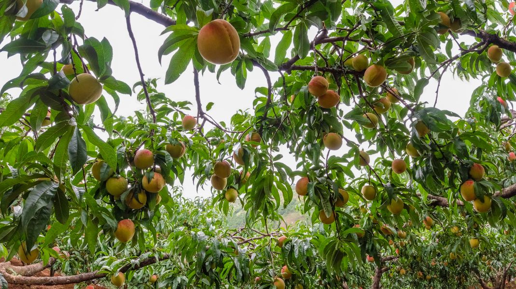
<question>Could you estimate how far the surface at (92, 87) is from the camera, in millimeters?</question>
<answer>roughly 594 millimeters</answer>
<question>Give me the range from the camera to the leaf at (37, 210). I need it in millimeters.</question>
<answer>roughly 538 millimeters</answer>
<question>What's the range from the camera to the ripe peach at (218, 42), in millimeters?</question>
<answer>roughly 579 millimeters</answer>
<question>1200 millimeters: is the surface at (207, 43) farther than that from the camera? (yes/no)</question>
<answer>no</answer>
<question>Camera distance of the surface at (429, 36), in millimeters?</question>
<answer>roughly 771 millimeters</answer>
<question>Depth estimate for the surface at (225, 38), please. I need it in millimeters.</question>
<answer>roughly 585 millimeters</answer>
